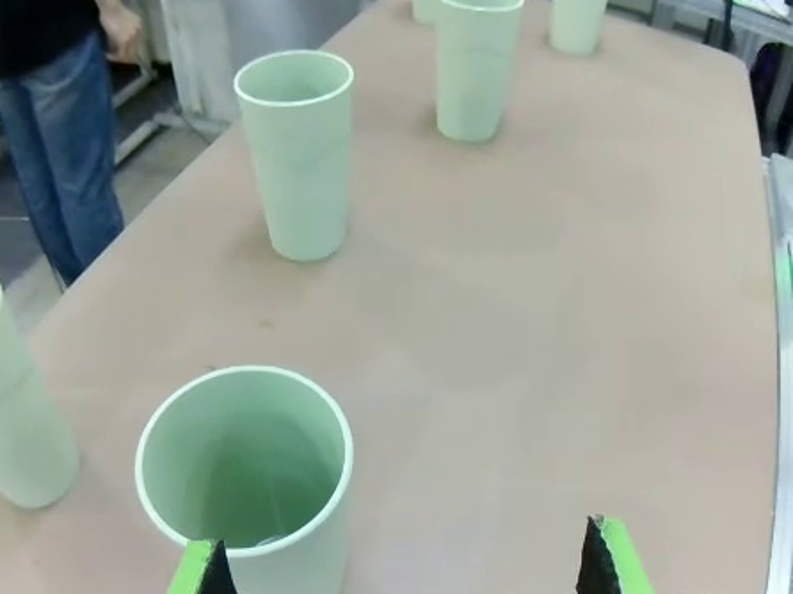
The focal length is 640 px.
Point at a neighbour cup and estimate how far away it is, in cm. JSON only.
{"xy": [319, 120], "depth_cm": 43.8}
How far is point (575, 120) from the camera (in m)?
0.703
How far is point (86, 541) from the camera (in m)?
0.392
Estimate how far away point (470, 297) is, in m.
0.524
